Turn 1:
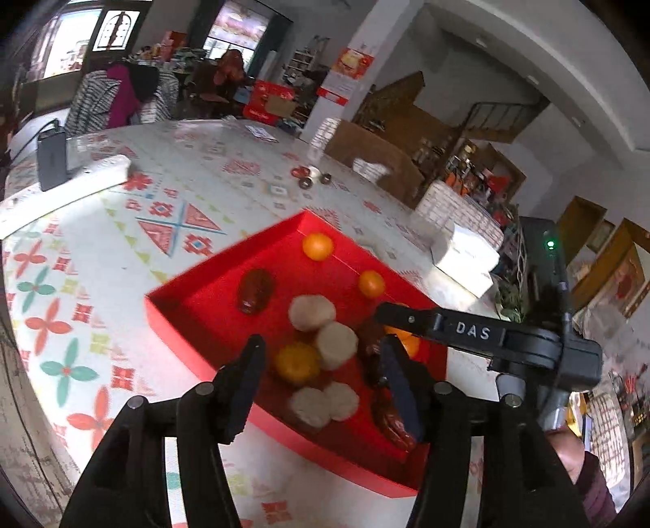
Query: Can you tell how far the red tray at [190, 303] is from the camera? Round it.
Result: 18 cm
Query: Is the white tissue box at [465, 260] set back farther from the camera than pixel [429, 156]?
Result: no
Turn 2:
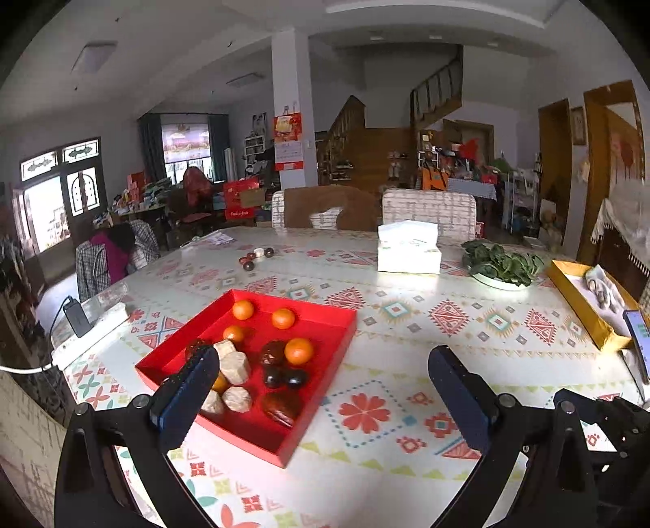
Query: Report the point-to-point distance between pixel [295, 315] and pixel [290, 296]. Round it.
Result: 8 cm
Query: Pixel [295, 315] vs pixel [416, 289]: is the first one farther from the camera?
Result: no
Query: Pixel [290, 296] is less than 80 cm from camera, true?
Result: yes
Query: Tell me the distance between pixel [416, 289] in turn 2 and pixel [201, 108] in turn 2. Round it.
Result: 706 cm
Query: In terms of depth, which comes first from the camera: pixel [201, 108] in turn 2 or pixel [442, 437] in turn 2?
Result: pixel [442, 437] in turn 2
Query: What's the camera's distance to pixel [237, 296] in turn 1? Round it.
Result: 20 cm
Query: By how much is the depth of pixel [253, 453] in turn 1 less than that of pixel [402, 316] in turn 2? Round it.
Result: 26 cm
